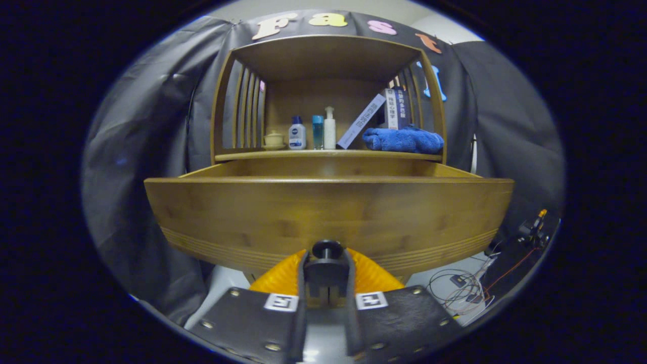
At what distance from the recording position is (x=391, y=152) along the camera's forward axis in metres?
0.324

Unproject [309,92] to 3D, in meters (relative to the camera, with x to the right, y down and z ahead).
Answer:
(-0.074, -0.474, 0.594)

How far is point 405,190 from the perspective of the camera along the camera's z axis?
0.433 feet

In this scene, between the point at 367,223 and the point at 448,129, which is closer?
the point at 367,223

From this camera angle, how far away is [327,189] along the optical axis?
0.435 feet

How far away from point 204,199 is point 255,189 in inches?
2.65

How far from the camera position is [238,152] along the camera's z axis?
40.8 centimetres

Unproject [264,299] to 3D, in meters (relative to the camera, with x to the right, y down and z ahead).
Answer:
(-0.032, 0.064, 0.061)

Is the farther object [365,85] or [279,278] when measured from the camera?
[365,85]

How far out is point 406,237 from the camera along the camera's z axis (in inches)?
5.74

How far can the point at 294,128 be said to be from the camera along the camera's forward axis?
0.558 m

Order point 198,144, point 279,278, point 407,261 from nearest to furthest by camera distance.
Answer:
point 279,278 → point 407,261 → point 198,144

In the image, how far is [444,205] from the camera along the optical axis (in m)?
0.136

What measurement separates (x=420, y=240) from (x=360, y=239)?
0.068 metres

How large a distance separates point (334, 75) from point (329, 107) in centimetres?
18.0

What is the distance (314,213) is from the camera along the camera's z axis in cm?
13.9

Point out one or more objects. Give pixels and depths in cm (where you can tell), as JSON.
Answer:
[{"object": "drawer knob", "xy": [327, 248]}, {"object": "countertop", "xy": [328, 154], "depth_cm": 32.1}]

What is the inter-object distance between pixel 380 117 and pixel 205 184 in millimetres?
587
